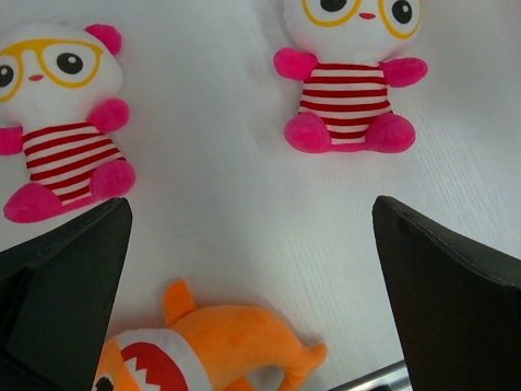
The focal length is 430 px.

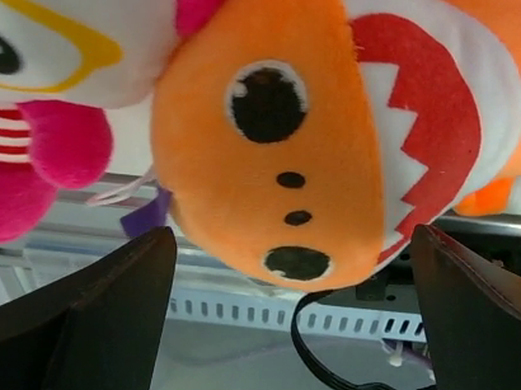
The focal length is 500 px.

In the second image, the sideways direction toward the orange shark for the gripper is right.
